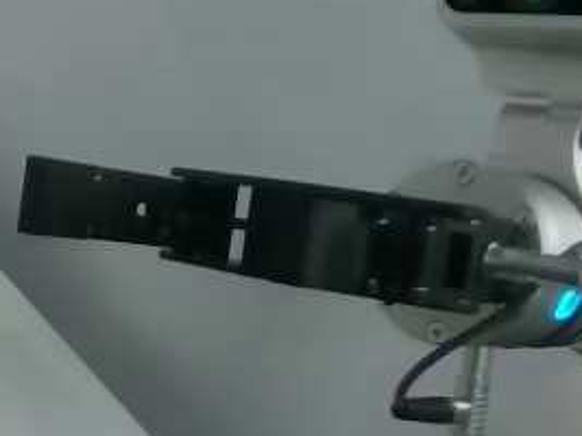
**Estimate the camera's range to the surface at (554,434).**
251.5 centimeters

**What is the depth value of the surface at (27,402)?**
61.0 centimeters

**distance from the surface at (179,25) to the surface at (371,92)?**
10.4 centimeters

